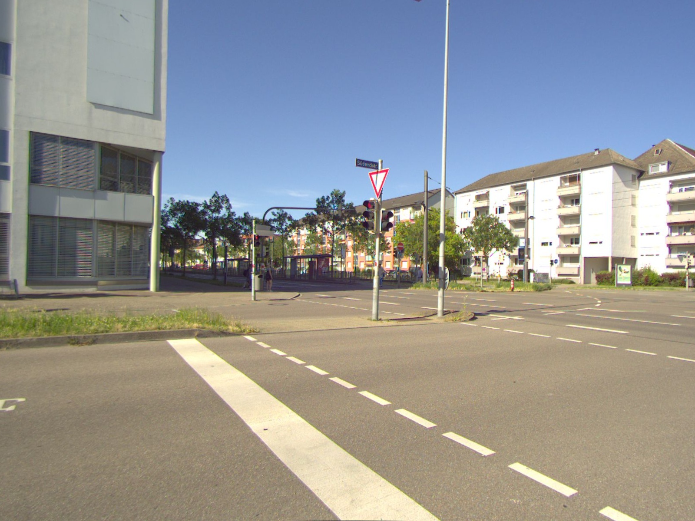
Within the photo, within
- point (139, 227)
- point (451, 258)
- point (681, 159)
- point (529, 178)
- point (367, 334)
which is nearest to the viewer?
point (367, 334)

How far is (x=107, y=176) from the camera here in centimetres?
2104

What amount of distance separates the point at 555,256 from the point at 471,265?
18.4m

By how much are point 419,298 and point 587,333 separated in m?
10.4

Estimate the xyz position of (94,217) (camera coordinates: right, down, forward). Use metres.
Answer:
(-11.91, -1.93, 20.45)

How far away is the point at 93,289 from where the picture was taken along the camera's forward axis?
1928 cm

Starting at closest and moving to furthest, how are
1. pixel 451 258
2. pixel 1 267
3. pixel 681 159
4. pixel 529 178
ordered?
1. pixel 1 267
2. pixel 681 159
3. pixel 529 178
4. pixel 451 258

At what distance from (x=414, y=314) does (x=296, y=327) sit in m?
4.31

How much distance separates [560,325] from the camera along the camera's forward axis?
10.7 metres

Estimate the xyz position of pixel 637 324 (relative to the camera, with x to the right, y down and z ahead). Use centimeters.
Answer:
(770, 163, 1118)

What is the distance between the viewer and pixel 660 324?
11065 mm

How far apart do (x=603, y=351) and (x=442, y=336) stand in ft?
9.37

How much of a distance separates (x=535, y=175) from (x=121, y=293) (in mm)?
59588

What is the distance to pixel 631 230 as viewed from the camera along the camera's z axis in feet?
187

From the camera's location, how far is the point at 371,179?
1191cm

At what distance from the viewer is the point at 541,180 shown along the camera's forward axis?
61919 mm

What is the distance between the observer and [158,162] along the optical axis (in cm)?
2171

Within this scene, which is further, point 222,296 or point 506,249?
point 506,249

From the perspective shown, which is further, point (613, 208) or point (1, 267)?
point (613, 208)

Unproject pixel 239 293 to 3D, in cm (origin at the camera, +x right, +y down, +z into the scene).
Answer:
(-532, 156, 2125)

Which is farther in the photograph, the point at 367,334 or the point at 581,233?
the point at 581,233

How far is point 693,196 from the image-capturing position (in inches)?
2038

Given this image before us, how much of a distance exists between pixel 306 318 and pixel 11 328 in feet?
19.5
